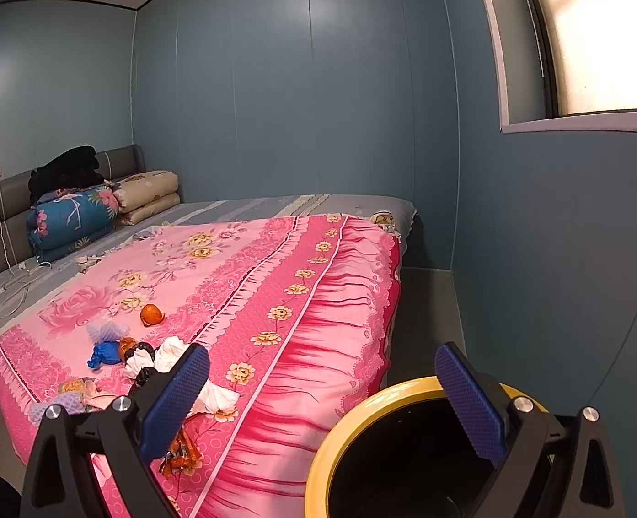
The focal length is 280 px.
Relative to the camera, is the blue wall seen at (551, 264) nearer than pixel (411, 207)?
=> Yes.
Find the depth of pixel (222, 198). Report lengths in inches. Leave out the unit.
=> 81.6
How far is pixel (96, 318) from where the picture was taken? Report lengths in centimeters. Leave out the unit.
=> 58.0
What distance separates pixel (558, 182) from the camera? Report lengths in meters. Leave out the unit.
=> 0.371
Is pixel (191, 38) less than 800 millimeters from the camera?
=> No.
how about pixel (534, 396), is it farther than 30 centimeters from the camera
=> Yes.
